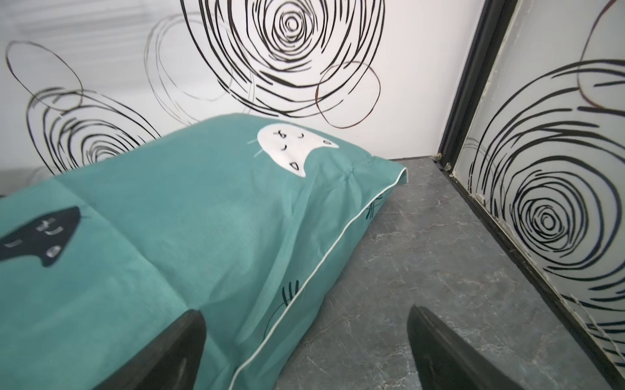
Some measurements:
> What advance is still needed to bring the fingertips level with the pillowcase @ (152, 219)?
2.9in
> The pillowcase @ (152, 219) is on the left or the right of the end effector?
left
